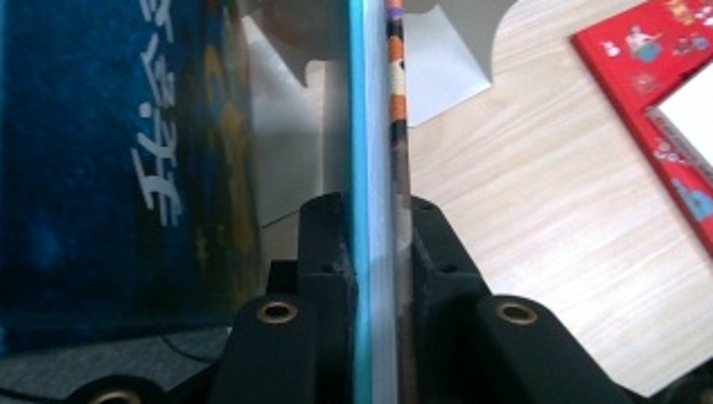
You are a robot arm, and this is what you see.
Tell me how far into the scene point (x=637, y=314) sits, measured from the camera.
0.378 m

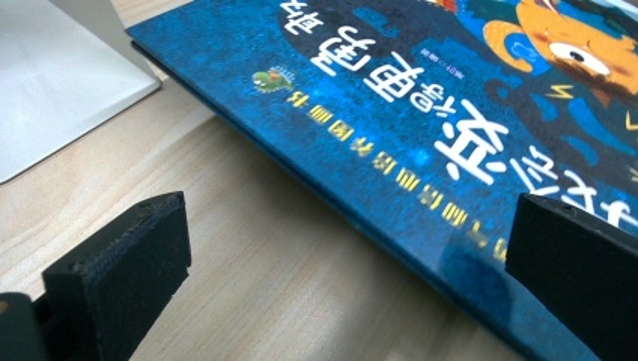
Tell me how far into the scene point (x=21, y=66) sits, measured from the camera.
0.155 m

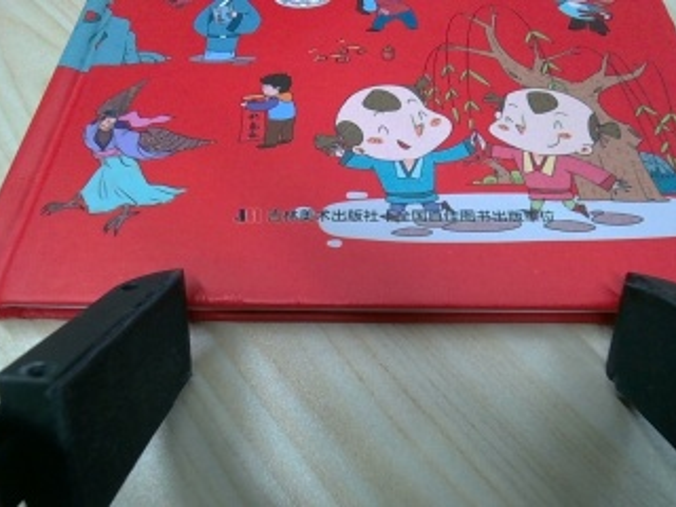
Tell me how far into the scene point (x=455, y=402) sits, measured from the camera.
0.093 m

